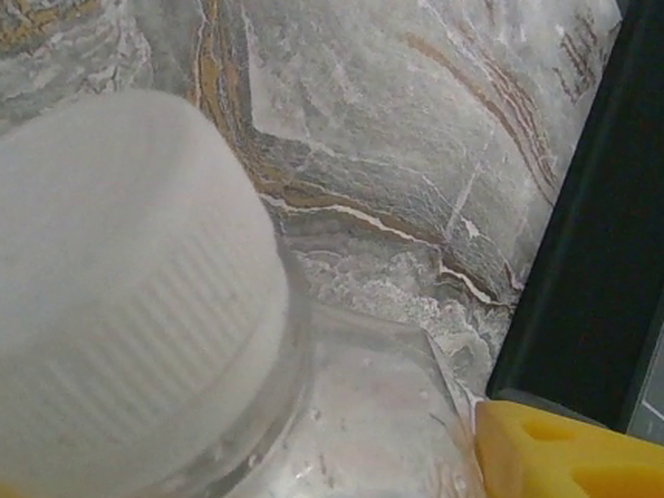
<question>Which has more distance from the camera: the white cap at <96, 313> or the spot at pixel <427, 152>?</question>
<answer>spot at pixel <427, 152></answer>
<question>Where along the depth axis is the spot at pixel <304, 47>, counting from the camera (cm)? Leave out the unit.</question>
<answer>11.9</answer>
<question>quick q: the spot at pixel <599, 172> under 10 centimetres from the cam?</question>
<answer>no</answer>
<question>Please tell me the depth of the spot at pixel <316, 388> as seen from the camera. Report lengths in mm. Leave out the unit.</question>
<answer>70</answer>
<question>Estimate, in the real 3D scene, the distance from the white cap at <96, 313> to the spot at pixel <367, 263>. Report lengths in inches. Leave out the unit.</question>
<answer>4.1</answer>
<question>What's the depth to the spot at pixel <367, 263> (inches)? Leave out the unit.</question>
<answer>5.9</answer>
